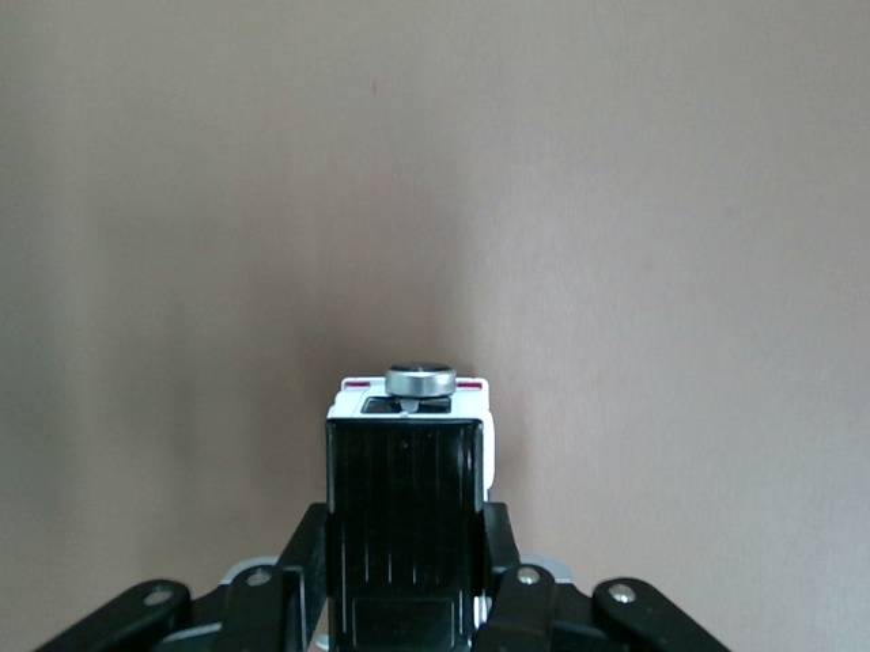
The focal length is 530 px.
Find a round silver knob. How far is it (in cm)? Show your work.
Pixel: (415, 379)
Opposite edges: (385, 380), (454, 380)
Size in pixels = 454 − 385 = 69 px
Physical size ≈ 2.0 cm
Depth = focal length × physical size ÷ size in pixels = 530 × 2.0 ÷ 69 = 15.4 cm
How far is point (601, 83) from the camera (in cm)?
17.9
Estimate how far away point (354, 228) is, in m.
0.182
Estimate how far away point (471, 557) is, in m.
0.140
